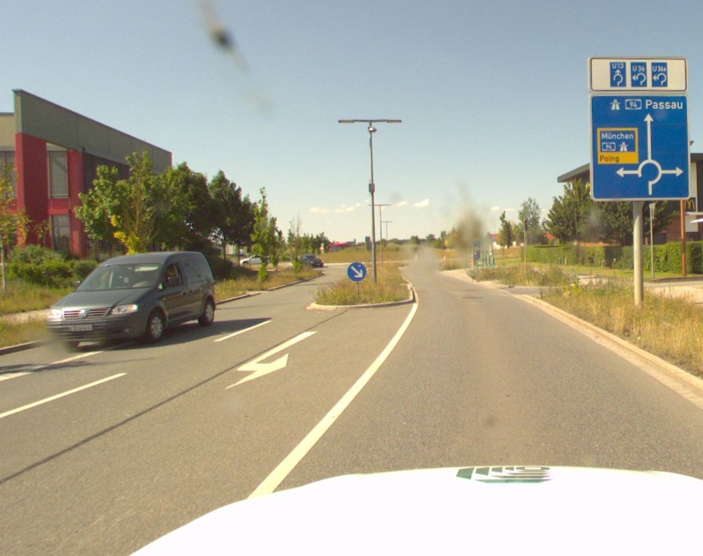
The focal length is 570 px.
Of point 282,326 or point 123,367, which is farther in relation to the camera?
point 282,326

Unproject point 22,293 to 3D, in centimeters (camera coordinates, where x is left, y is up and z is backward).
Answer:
(1377, -55, -2984)

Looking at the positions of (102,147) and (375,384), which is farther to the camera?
(102,147)

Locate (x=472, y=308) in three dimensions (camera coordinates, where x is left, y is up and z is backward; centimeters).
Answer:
(-347, -86, -1582)

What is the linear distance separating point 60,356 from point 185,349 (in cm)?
230

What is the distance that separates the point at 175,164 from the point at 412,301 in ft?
102

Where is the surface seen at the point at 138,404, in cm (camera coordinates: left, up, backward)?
(216, -133, -709)

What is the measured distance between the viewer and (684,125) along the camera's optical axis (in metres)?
12.4

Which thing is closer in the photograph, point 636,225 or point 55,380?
point 55,380

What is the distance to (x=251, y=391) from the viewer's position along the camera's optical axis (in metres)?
7.14

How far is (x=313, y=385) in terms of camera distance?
23.8 feet

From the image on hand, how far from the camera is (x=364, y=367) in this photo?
813 cm

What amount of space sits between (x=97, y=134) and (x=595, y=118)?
4494cm

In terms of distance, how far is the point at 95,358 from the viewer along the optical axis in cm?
1124

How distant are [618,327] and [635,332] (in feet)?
1.45

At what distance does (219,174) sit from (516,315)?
47936mm

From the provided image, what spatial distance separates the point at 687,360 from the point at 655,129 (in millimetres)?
8299

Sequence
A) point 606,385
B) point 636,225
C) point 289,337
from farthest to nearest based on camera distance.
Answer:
point 636,225 > point 289,337 > point 606,385

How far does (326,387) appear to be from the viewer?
707 cm

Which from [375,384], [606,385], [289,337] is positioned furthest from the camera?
[289,337]

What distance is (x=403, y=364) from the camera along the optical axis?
323 inches

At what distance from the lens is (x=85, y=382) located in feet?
28.9

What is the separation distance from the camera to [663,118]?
40.9ft
